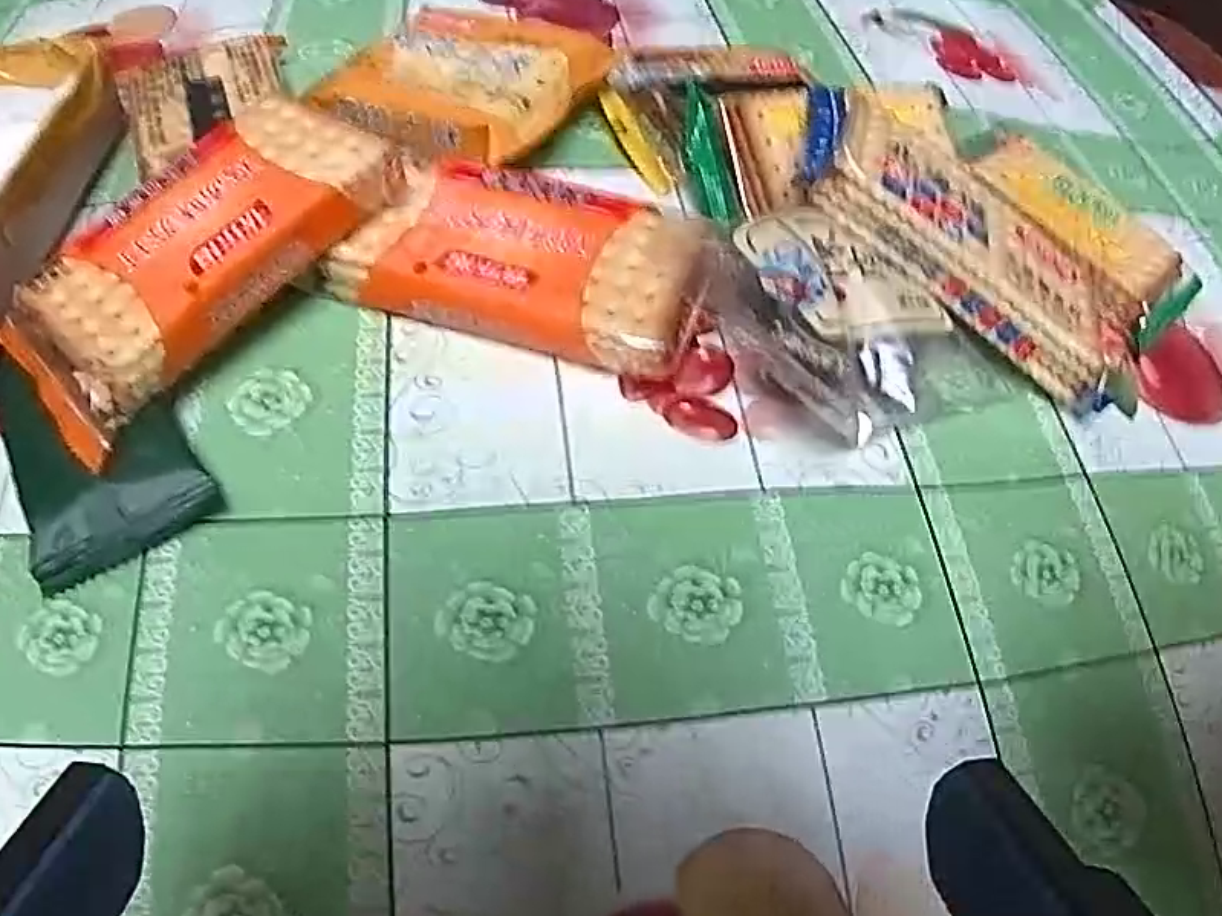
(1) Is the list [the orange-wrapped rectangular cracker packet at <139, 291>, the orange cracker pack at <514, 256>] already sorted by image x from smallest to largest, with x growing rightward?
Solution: yes
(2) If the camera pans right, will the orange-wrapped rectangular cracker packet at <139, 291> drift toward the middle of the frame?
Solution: no
